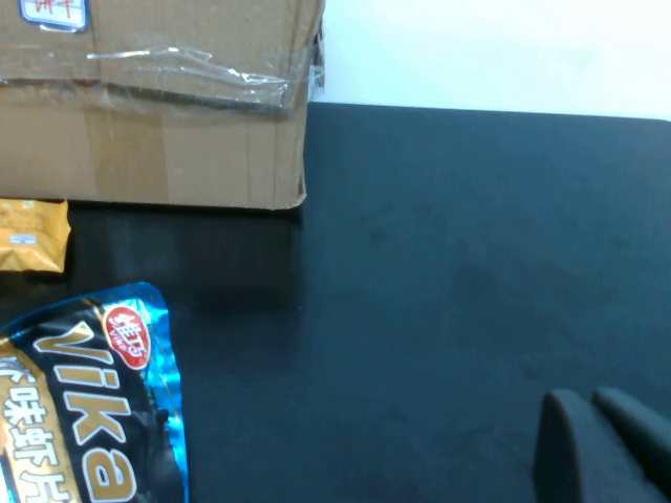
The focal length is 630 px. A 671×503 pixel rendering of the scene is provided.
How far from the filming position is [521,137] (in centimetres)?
57.9

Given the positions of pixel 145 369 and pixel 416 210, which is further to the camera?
pixel 416 210

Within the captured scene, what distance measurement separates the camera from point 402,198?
0.487 m

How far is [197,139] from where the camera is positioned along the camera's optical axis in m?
0.423

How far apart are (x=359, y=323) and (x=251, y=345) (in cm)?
6.7

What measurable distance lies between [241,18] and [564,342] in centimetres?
27.0

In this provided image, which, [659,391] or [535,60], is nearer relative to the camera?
[659,391]

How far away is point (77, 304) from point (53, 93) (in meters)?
0.140

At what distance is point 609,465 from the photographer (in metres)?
0.082

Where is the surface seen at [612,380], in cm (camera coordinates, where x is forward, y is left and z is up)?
(37.0, -16.1, -6.7)

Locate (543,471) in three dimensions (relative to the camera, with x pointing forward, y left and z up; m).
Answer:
(0.113, -0.037, -0.036)

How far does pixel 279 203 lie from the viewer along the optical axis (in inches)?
18.24

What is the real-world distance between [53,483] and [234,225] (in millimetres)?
218

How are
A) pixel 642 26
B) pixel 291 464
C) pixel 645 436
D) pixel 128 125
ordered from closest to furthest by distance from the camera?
pixel 645 436 → pixel 291 464 → pixel 128 125 → pixel 642 26

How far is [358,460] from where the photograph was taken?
0.312 metres

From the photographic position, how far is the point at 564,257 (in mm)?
451

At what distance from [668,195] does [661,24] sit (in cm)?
18.7

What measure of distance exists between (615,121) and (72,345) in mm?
530

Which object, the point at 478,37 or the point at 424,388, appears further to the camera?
the point at 478,37

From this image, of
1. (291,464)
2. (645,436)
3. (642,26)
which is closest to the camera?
(645,436)

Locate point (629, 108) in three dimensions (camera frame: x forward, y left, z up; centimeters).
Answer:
(65.8, -30.3, 16.1)

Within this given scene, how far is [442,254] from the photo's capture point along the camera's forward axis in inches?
17.33

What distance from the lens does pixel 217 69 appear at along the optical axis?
0.386 metres
